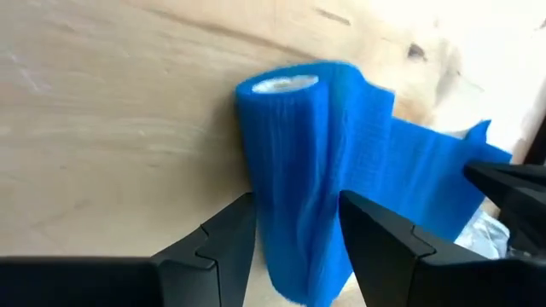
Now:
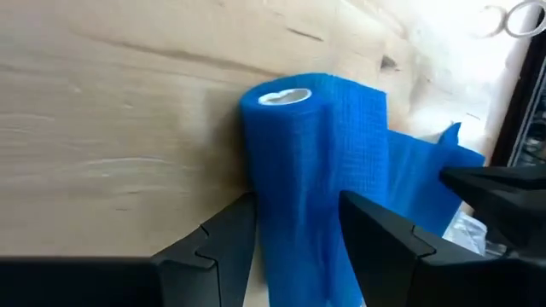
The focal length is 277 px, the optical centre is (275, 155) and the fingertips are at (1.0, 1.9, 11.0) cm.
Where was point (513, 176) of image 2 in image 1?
[542, 176]
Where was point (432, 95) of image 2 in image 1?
[462, 88]
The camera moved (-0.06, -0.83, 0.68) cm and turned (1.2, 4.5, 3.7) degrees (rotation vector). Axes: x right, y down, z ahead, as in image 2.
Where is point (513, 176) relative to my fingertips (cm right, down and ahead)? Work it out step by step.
Match in image 1: (542, 176)
Lens distortion: small
Corrected for the turn = (542, 176) rotated by (-1.2, -4.5, -3.7) degrees = (504, 165)
Disparity in y = 165 − 176 = -11 px
Pixels from centre = 165 − 155 = 10 px
Depth = (focal length × move down − pixels from centre × move ahead) / disparity = (277 × (-0.83) − 10 × 0.68) / (-11) = (-229.91 − 6.8) / (-11) = -236.71 / (-11) = 21.5 cm
Right of the camera ≈ 18.7 cm
Down from the camera ≈ 1.7 cm
From the fingertips = (right, down, depth) − fingertips = (18.7, 1.7, 21.5) − (1.0, 1.9, 11.0) = (17.7, -0.2, 10.5) cm
If I closed now, would that point be between the fingertips? no
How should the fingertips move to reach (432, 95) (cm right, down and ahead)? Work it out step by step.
Match in image 1: (462, 88)
Lens distortion: small
Corrected for the turn = (462, 88) rotated by (-1.2, -4.5, -3.7) degrees = (427, 86)
Disparity in y = 86 − 95 = -9 px, too small to triangulate
Estimated depth ≈ 21.7 cm
Right of the camera ≈ 12.5 cm
Down from the camera ≈ -4.8 cm
From the fingertips = (right, down, depth) − fingertips = (12.5, -4.8, 21.7) − (1.0, 1.9, 11.0) = (11.5, -6.7, 10.7) cm
If I closed now, would that point be between the fingertips? no
